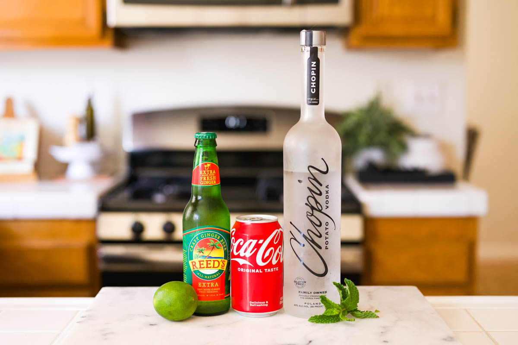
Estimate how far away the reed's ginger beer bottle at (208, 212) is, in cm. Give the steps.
Edge pixels: (206, 131), (205, 315)
Actual size ≈ 25.8 cm
Size in pixels = √((206 − 205)² + (315 − 131)²) = 184 px
Focal length ≈ 490 px
Depth = focal length × actual size / size in pixels = 490 × 25.8 / 184 = 68.7 cm
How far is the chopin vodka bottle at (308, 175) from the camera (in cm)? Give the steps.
Edge pixels: (312, 30), (312, 315)
Actual size ≈ 38.8 cm
Size in pixels = 315 − 30 = 285 px
Depth = focal length × actual size / size in pixels = 490 × 38.8 / 285 = 66.7 cm
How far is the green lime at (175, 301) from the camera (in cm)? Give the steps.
Edge pixels: (152, 301), (197, 301)
Actual size ≈ 6.0 cm
Size in pixels = 197 − 152 = 45 px
Depth = focal length × actual size / size in pixels = 490 × 6.0 / 45 = 65.3 cm
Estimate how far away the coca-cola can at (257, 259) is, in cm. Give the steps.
Edge pixels: (257, 214), (256, 315)
Actual size ≈ 13.8 cm
Size in pixels = √((257 − 256)² + (315 − 214)²) = 101 px
Depth = focal length × actual size / size in pixels = 490 × 13.8 / 101 = 67.0 cm
